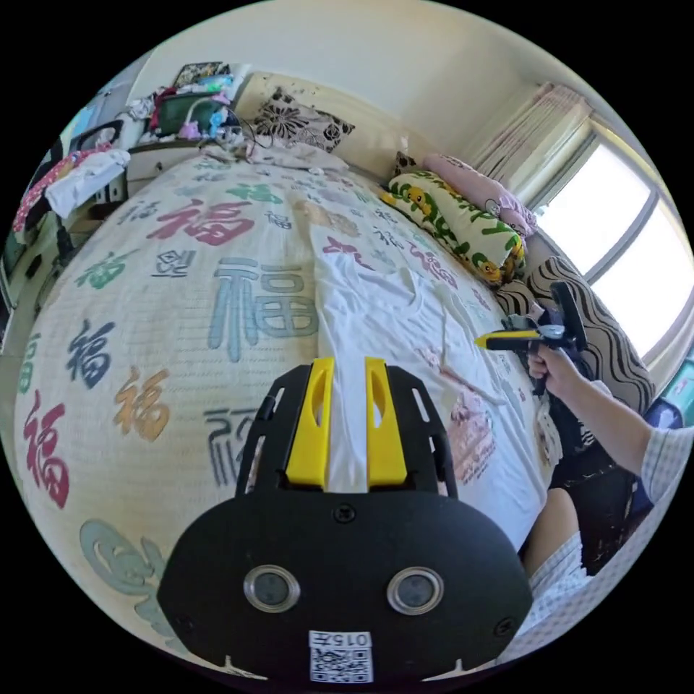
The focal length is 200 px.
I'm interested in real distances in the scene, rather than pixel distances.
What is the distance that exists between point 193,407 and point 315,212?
1.863 ft

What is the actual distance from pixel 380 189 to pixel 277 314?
159.4 cm

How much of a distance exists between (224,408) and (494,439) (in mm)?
492

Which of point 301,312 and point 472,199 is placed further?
point 472,199

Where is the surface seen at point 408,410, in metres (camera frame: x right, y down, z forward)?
(0.026, 0.024, 0.085)

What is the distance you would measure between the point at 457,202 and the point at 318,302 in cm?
124.1

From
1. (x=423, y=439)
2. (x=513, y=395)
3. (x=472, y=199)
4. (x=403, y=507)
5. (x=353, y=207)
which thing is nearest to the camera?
(x=403, y=507)

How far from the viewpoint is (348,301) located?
34.9 cm

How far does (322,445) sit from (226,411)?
15.7 centimetres

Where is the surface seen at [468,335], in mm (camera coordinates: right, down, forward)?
(336, -51, 513)

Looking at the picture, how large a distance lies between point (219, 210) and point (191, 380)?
417 millimetres

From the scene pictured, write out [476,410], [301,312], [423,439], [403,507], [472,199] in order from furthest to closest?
[472,199], [476,410], [301,312], [423,439], [403,507]

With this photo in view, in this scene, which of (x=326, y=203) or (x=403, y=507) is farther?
(x=326, y=203)

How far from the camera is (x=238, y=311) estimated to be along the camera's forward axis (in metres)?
0.240

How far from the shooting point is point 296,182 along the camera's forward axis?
0.627m

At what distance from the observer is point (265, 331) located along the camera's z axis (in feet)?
0.808

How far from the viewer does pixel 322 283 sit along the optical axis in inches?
13.19

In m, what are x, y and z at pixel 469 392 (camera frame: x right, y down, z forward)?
(0.257, 0.081, 0.386)

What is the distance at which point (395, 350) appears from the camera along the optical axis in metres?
0.338

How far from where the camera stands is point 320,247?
0.394 meters

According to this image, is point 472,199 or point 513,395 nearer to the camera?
point 513,395

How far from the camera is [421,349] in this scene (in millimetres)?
377

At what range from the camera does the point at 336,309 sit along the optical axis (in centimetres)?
32.4
